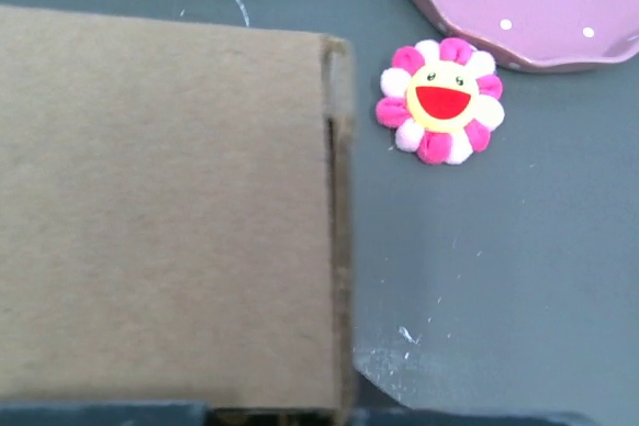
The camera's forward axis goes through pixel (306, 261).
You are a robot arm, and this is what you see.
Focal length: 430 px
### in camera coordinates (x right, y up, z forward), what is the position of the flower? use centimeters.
(7.4, 9.4, 23.3)

